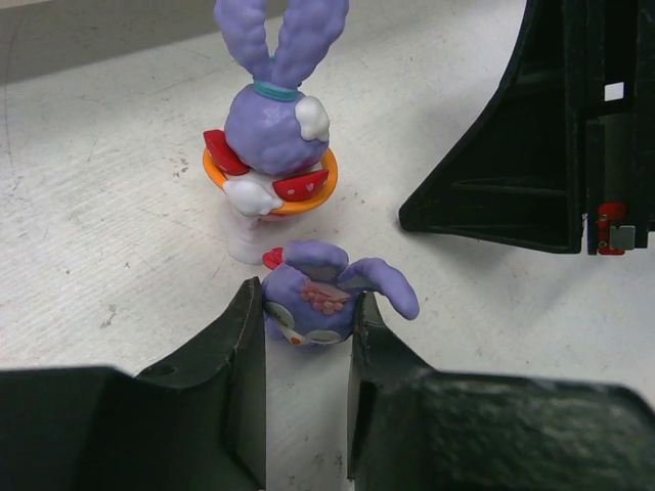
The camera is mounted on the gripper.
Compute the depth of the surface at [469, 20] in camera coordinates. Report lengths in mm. About 299mm.
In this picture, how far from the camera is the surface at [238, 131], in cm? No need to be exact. About 13cm from the camera.
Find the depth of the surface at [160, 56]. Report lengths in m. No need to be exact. Roughly 0.23m from the viewpoint.
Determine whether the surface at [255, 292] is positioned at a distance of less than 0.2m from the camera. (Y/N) Y.
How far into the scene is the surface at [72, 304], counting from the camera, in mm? That's 162mm.
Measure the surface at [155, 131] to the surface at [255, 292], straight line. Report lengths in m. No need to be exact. My estimate is 0.12m.
